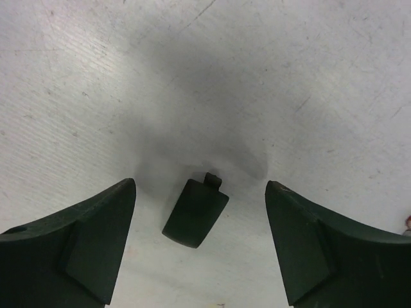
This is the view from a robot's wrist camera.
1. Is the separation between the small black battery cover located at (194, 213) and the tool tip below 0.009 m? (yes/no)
No
